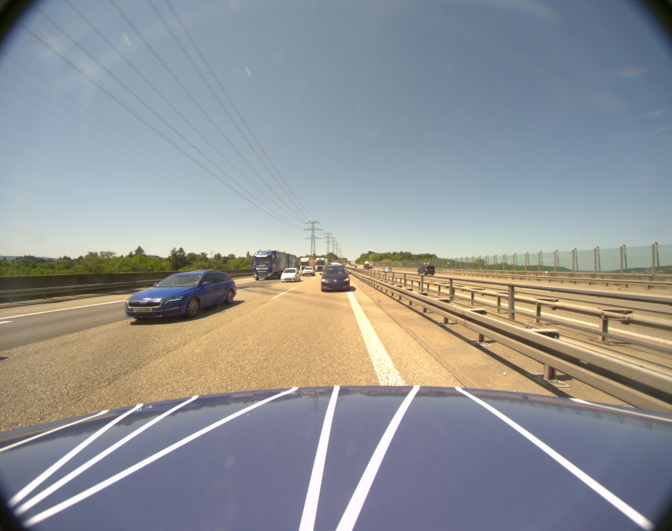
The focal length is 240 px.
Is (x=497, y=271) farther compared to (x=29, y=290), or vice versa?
(x=497, y=271)

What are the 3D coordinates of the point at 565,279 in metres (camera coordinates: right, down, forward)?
(22.81, 1.13, 23.62)

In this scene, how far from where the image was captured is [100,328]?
7.00 metres

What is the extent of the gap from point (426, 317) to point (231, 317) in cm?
631

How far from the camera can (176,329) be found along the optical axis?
262 inches

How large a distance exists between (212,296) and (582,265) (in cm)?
3218

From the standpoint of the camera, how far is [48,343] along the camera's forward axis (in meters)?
5.72

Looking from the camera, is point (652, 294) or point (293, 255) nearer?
point (652, 294)

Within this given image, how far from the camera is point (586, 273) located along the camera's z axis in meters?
22.7

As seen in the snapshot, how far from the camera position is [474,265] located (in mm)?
41701

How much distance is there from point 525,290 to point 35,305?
29776 millimetres

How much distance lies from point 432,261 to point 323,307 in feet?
184

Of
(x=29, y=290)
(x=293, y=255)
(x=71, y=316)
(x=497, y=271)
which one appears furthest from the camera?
(x=293, y=255)

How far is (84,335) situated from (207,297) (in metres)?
3.08

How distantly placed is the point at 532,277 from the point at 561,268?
8.85 feet

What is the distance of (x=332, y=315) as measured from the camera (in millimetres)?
7950

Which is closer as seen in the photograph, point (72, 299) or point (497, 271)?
point (72, 299)

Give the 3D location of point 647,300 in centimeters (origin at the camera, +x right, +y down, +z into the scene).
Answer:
(1637, 172, 1247)

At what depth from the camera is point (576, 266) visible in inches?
934

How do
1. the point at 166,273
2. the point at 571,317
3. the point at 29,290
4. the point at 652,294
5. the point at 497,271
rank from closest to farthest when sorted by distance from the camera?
the point at 571,317 < the point at 29,290 < the point at 652,294 < the point at 166,273 < the point at 497,271

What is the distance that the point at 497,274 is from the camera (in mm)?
33713

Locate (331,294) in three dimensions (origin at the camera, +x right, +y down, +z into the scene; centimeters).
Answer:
(-33, 153, 1350)

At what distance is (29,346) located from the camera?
5.54 meters
